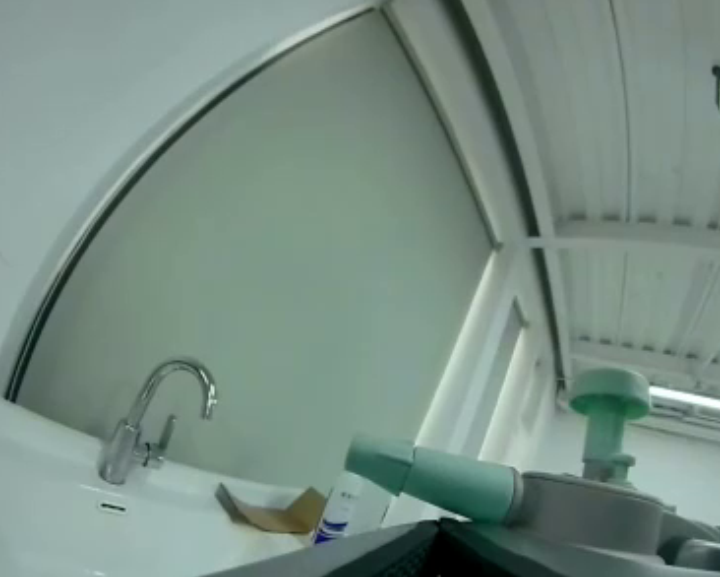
The spot at pixel (551, 325) lies at roughly 2.77 meters from the camera.
Between the spot at pixel (618, 306) and the spot at pixel (296, 400), the one that lies farther from the camera is the spot at pixel (618, 306).
The range from the camera to the spot at pixel (675, 375) is 1.93 meters.
